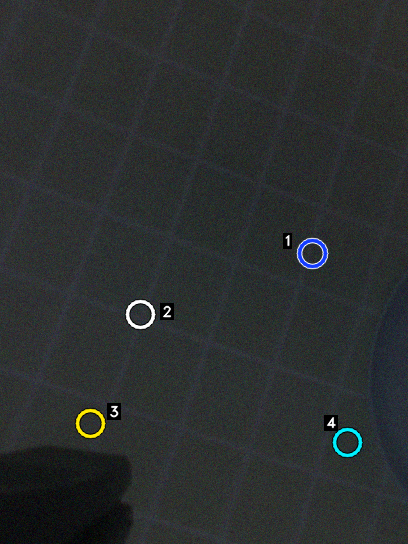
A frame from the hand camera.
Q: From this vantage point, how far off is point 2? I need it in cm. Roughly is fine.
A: approximately 35 cm
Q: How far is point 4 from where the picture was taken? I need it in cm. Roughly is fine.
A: approximately 37 cm
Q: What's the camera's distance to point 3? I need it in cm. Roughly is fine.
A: approximately 34 cm
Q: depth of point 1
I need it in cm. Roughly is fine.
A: approximately 38 cm
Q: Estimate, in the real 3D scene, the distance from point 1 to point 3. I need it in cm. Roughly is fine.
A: approximately 17 cm
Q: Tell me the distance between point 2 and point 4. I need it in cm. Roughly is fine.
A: approximately 14 cm
